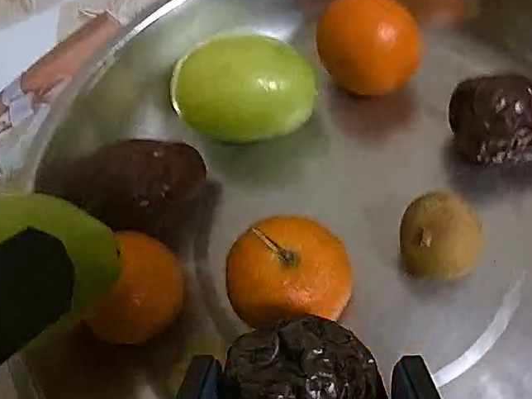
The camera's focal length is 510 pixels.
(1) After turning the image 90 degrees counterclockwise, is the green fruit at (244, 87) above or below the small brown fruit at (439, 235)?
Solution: below
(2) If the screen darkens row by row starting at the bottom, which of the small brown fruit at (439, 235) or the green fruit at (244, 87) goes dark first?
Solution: the small brown fruit
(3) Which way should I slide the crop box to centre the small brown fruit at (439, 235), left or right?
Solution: right
